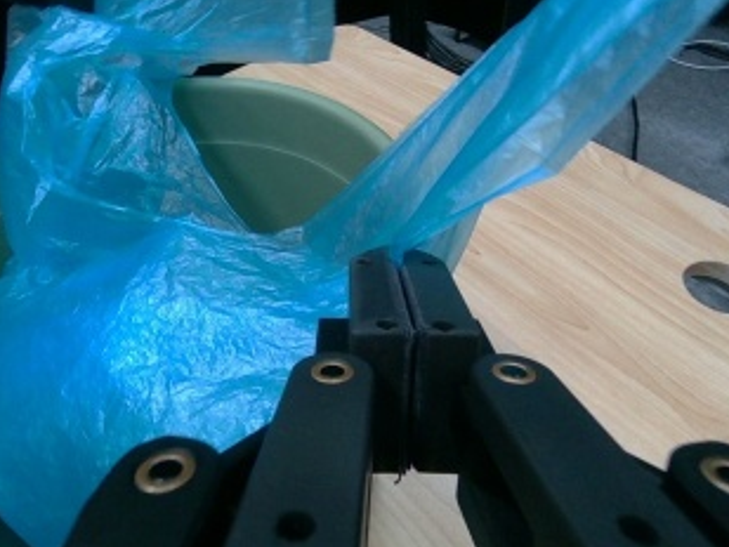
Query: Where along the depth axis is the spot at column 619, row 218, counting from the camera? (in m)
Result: I'd say 0.439 metres.
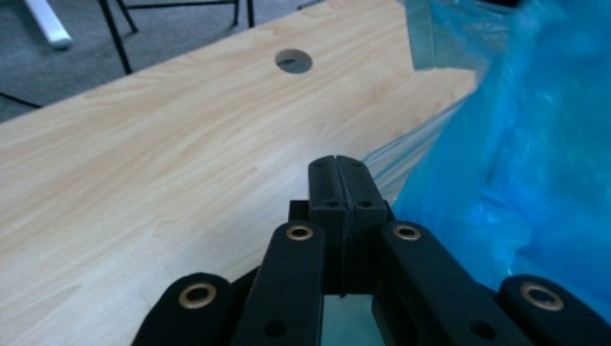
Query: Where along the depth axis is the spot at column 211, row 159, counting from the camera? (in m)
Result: I'd say 0.319 metres.
